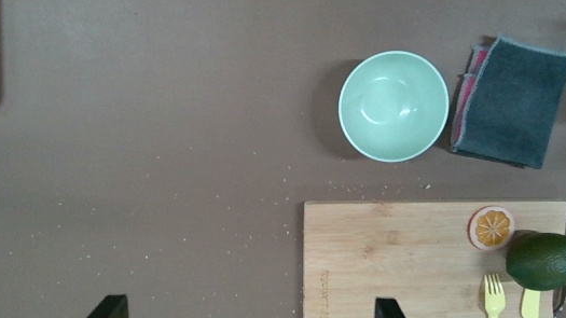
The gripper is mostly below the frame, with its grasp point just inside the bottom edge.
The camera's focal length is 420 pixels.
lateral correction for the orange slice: Right by 27.2 cm
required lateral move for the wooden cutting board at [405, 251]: Right
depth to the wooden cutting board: 52.1 cm
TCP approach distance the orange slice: 34.1 cm
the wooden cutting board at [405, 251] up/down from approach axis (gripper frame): Down by 10.1 cm
